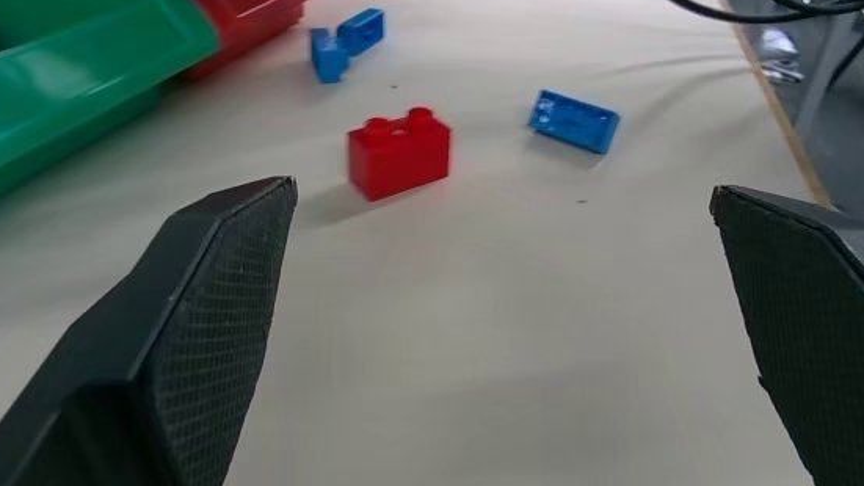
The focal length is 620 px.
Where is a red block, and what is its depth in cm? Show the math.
Pixel: (402, 151)
Endpoints: (348, 166), (451, 137)
Size in pixels = √((451 − 348)² + (166 − 137)²) = 107 px
Physical size ≈ 3.6 cm
Depth = focal length × physical size ÷ size in pixels = 620 × 3.6 ÷ 107 = 20.9 cm
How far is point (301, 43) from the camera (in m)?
0.327
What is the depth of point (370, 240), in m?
0.190
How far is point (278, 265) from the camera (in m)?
0.094
